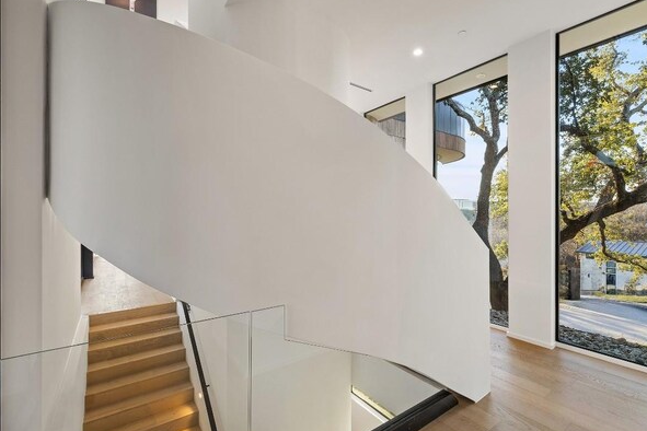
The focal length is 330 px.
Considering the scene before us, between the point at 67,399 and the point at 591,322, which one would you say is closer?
the point at 67,399

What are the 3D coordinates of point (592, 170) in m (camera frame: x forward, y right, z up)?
(3.62, 2.97, 0.50)

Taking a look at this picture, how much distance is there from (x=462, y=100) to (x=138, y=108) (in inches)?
183

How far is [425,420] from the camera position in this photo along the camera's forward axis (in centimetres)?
234

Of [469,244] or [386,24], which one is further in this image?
[386,24]

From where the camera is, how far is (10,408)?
1592 mm

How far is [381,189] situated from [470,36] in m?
2.96

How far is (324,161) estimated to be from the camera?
1.97 m

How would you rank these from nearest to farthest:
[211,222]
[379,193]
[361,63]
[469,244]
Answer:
[211,222]
[379,193]
[469,244]
[361,63]

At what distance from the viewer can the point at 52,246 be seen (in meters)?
2.15

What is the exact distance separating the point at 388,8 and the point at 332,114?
207 centimetres

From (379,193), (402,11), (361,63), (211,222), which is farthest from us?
(361,63)

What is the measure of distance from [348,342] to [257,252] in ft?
2.70

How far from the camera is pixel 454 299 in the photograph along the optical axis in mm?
2544

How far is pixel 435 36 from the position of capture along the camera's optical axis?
389 cm

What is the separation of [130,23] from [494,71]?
4425mm

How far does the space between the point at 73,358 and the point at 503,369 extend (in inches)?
137

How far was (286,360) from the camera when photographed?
266 centimetres

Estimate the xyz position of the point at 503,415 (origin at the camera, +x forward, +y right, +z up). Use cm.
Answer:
(244, 135, -150)

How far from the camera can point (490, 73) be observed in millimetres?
4554

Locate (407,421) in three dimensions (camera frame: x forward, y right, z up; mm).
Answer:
(2278, 588, -1440)

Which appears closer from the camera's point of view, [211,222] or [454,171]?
[211,222]

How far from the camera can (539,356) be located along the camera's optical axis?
137 inches
